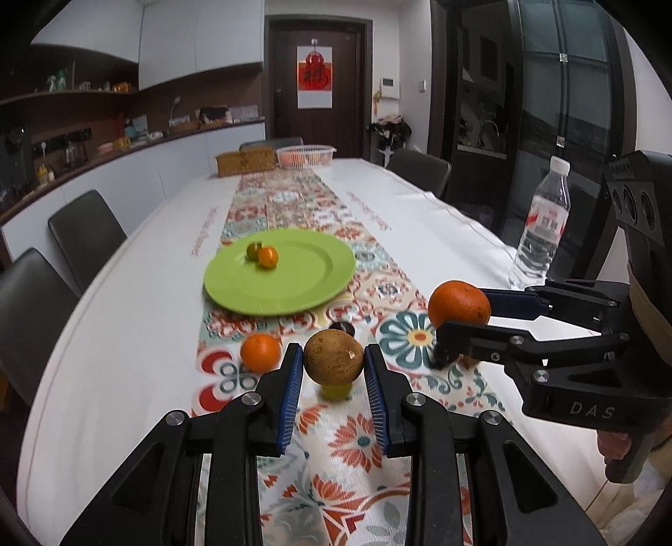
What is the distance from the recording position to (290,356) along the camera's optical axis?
108 millimetres

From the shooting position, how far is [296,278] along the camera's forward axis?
0.353m

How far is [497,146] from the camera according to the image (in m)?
2.249

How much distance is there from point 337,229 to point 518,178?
130.9cm

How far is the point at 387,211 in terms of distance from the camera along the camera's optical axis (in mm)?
583

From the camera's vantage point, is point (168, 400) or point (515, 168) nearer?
point (168, 400)

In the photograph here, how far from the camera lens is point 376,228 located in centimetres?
49.7

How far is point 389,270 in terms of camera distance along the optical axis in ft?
1.239

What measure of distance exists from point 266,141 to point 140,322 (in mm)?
1230

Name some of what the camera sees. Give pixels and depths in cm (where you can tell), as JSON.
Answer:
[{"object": "round brown fruit", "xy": [332, 356], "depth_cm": 10.8}, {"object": "dark fruit", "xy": [341, 326]}, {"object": "green plate", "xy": [310, 286], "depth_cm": 33.8}, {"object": "white basket", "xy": [305, 156], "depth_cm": 94.0}, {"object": "wooden box", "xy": [245, 162], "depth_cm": 93.8}, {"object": "clear water bottle", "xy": [542, 227]}]

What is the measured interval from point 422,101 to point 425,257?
1.949m

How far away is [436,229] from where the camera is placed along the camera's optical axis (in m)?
0.508

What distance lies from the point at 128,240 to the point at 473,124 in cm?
306.1

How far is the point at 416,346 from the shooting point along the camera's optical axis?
261mm

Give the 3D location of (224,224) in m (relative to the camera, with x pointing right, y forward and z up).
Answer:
(-0.241, 0.526, 0.134)

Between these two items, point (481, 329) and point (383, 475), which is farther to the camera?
point (383, 475)

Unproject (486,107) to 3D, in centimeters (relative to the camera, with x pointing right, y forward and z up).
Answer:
(170.4, 197.0, 197.0)

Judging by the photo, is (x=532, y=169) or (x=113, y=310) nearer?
(x=113, y=310)
